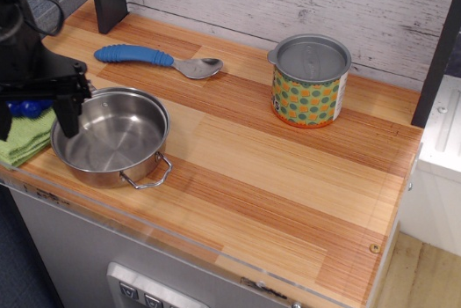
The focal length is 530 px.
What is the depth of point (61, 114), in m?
0.394
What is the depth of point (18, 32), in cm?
35.4
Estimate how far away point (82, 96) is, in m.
0.392
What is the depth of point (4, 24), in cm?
33.2
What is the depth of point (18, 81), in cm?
36.8
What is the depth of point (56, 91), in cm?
38.5
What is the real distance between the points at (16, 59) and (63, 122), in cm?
6.6
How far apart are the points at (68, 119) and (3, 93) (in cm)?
4.9
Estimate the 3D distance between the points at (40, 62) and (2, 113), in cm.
6.8
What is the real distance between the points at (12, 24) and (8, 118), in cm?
11.6
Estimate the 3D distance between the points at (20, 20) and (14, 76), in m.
0.042
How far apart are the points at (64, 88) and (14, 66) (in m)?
0.038
